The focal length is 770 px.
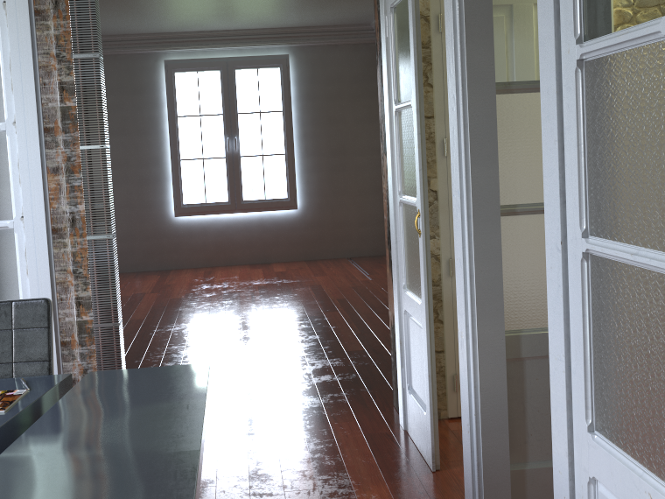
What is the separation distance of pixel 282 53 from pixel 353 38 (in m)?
0.95

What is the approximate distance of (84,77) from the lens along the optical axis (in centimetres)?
329

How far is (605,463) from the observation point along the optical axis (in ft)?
5.79

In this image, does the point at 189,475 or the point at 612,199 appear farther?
the point at 189,475

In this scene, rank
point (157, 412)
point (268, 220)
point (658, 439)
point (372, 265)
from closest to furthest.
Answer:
point (658, 439), point (157, 412), point (372, 265), point (268, 220)

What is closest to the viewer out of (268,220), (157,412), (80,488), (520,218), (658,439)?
(658,439)

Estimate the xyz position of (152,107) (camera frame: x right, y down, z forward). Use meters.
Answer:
(-2.29, -1.81, 9.72)

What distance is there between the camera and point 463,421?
2.84 metres

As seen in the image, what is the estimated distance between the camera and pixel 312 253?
10.2 metres

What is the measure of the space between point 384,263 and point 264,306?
104 inches

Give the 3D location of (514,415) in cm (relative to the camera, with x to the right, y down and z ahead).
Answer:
(66, 60, 288)

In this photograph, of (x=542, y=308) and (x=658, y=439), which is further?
(x=542, y=308)

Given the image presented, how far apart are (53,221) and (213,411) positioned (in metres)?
1.52

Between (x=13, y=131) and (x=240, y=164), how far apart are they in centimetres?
653

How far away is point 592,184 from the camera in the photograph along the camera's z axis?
5.71 feet

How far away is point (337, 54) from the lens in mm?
9934

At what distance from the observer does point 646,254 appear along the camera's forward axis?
5.01 ft

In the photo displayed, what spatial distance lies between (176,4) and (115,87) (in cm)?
221

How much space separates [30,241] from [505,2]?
2.22 m

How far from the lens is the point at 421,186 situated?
10.7 feet

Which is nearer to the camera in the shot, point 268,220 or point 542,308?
point 542,308

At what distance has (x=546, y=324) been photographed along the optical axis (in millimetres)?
2847

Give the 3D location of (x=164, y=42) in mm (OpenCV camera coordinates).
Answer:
(-2110, -2606, 9562)
